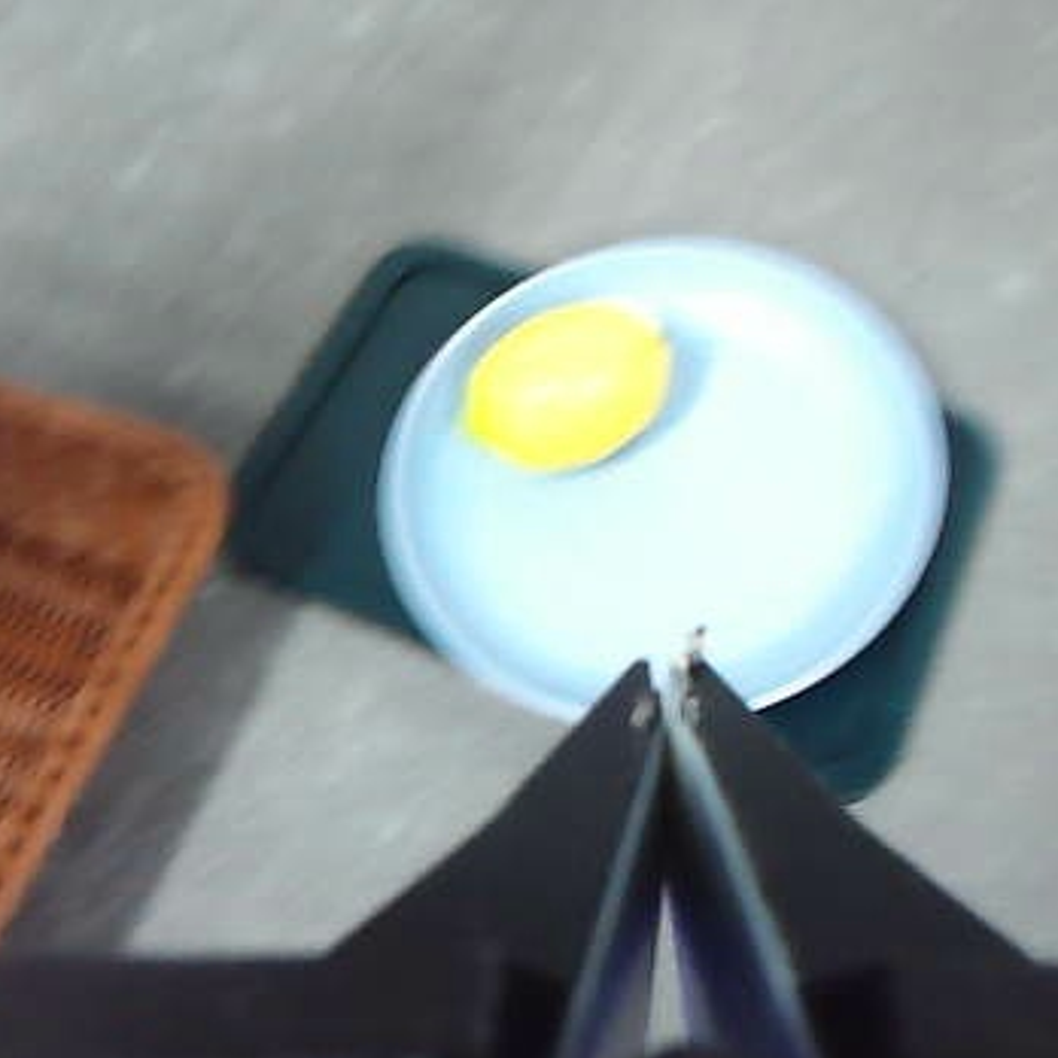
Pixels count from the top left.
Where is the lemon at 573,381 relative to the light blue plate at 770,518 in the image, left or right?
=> left
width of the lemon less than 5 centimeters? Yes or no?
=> no
